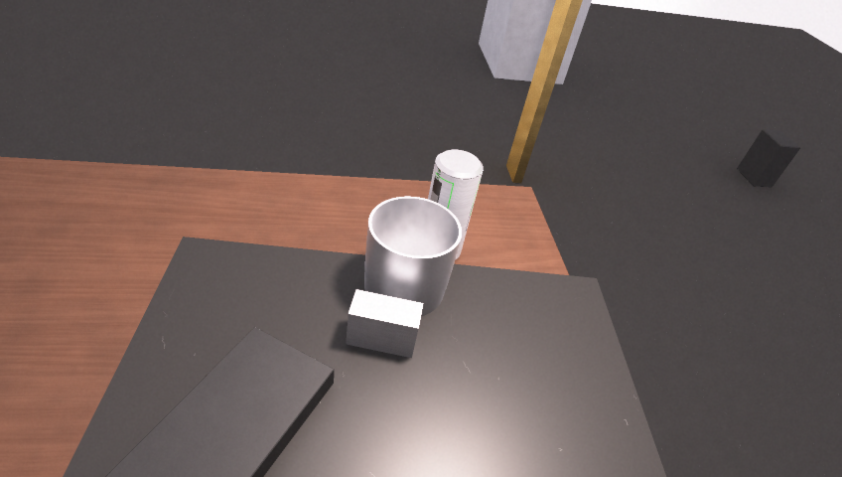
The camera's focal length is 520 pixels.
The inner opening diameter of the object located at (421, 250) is 9.1 cm.
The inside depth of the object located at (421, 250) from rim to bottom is 9.1 cm.
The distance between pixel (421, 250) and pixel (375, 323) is 14.2 cm.
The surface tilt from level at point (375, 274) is 88 deg.
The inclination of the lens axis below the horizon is 41 deg.
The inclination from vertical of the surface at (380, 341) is 0 deg.
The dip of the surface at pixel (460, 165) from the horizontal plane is 0 deg.
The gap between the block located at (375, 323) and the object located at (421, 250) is 1.4 cm.
